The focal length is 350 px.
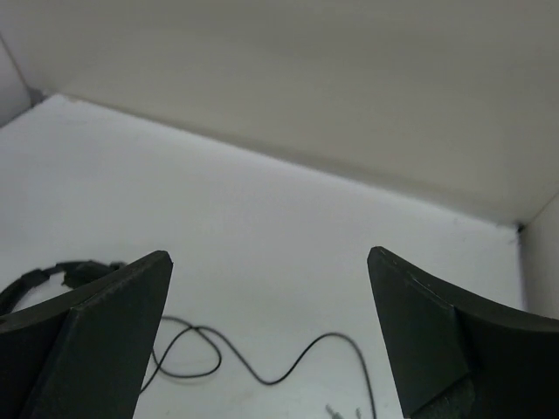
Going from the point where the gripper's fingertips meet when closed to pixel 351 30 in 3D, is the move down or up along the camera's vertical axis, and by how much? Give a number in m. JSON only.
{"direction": "up", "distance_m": 0.301}

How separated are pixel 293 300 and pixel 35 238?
44.8 cm

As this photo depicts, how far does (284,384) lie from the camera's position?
1.471 ft

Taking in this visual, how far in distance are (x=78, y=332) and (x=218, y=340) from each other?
0.43m

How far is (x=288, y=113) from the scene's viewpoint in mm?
682

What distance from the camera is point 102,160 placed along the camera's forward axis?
711 millimetres

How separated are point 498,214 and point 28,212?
885 mm

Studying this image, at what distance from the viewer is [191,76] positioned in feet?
2.28

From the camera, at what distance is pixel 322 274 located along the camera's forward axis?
559mm

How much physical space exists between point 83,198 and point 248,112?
36.0 centimetres

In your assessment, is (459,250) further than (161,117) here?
No

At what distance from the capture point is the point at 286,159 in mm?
767

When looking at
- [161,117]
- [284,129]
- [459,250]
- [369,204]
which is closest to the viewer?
[459,250]

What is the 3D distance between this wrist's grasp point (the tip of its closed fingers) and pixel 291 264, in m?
0.42

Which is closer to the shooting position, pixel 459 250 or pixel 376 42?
pixel 376 42

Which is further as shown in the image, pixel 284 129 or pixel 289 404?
pixel 284 129

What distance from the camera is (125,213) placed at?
622 millimetres

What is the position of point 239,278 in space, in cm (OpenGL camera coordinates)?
(-6.6, -10.5, -54.8)

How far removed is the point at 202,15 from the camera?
0.59 meters

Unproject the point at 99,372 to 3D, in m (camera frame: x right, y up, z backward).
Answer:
(-0.049, -0.043, -0.091)

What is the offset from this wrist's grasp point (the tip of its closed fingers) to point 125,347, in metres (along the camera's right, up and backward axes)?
(-0.043, -0.023, 0.044)

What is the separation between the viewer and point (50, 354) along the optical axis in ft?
0.24

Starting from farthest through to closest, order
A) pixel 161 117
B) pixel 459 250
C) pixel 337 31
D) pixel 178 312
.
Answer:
pixel 161 117 > pixel 459 250 > pixel 337 31 > pixel 178 312

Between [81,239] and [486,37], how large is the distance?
0.70 meters

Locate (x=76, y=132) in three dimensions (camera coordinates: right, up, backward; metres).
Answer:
(-0.459, 0.179, -0.766)

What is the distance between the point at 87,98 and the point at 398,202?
0.77 m

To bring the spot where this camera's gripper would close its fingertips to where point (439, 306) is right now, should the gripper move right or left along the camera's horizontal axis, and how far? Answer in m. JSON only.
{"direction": "right", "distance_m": 0.044}
